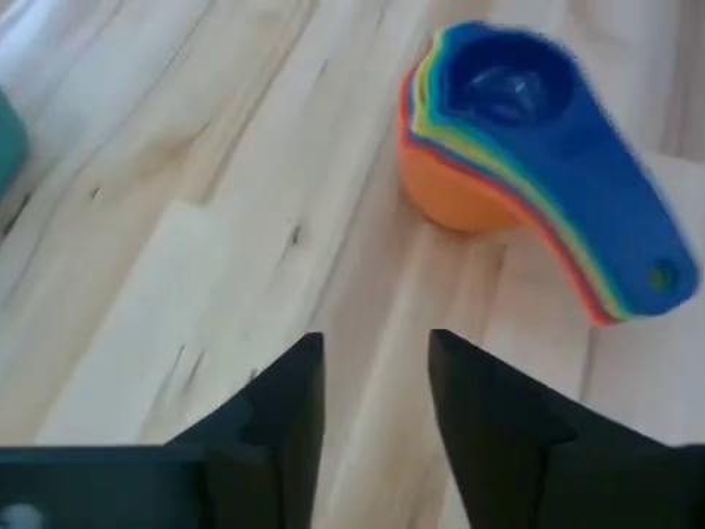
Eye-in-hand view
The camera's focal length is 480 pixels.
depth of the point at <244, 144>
About 266 mm.
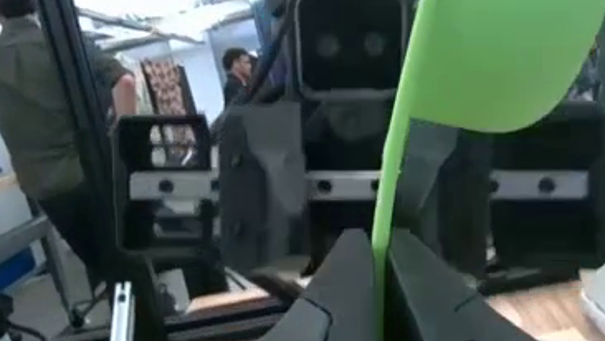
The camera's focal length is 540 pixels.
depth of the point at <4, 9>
About 2124 mm.
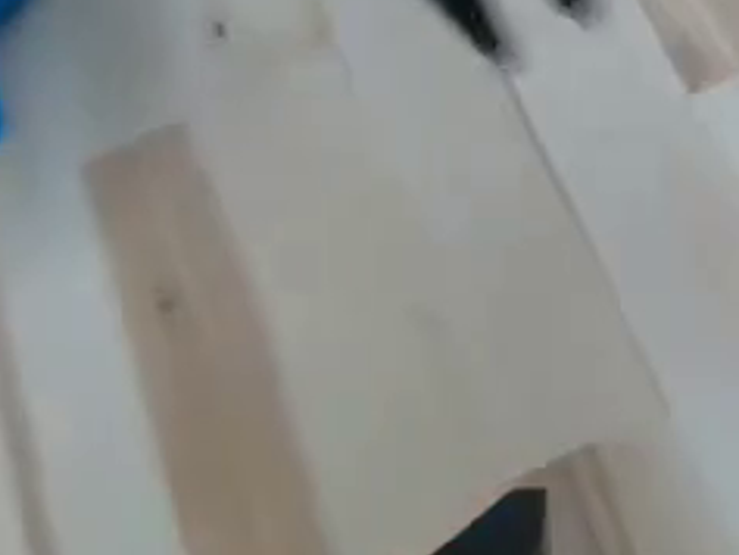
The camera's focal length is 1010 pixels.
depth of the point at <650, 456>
About 246 mm.
